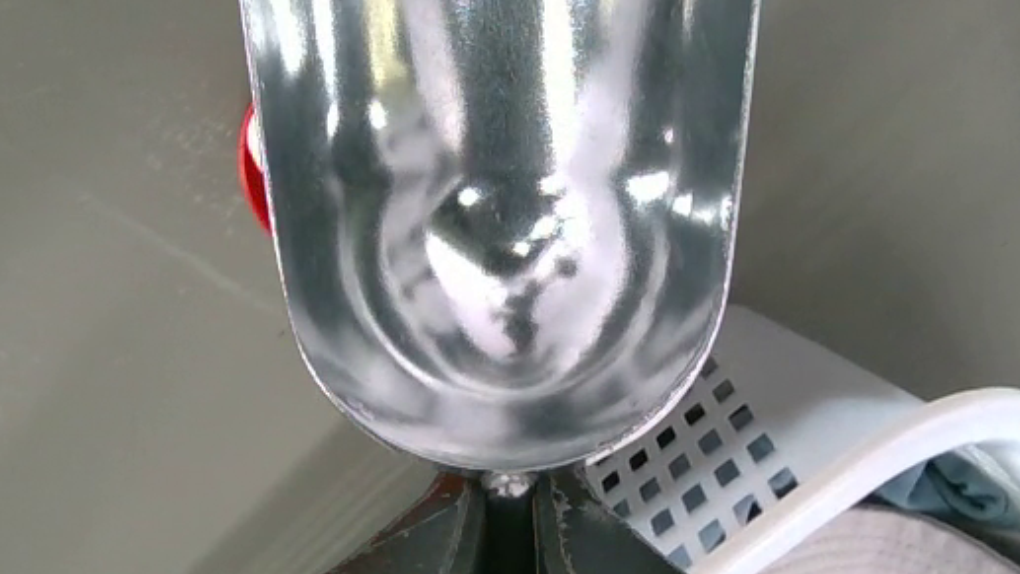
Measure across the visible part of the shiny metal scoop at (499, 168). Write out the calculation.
Real size ≈ 6.4 cm
Edge pixels: (269, 168), (740, 168)
Apparent size = 740 - 269 = 471 px
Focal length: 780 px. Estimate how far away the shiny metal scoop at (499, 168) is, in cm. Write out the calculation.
Distance from the camera = focal length · real size / apparent size = 780 · 6.4 / 471 = 10.6 cm
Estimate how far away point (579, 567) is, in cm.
8.5
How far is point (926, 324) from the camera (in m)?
0.302
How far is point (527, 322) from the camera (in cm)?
10.9
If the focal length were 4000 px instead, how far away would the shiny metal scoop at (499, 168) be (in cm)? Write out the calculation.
Distance from the camera = focal length · real size / apparent size = 4000 · 6.4 / 471 = 54.4 cm
